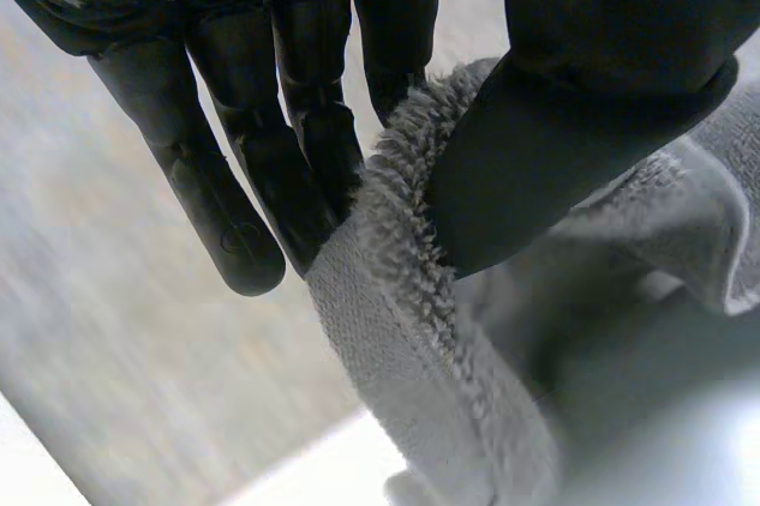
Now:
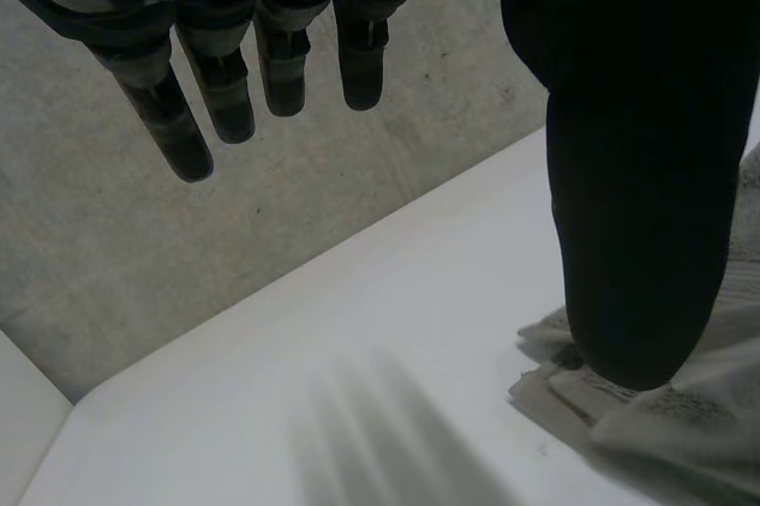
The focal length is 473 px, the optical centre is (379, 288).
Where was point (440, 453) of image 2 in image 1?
out of view
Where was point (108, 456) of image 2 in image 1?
out of view
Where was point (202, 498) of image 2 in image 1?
out of view
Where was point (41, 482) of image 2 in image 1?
out of view
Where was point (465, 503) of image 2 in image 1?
out of view
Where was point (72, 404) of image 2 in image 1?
out of view
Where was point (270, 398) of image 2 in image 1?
out of view
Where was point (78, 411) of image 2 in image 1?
out of view
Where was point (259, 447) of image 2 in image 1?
out of view
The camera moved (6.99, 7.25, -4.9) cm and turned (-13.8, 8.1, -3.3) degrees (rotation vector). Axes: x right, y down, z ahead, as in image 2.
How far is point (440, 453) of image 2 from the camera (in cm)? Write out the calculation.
Same point in image 1: out of view, so can't triangulate
Estimated depth ≈ 26.5 cm
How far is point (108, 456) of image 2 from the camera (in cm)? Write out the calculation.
Same point in image 1: out of view, so can't triangulate
Estimated depth ≈ 45.8 cm
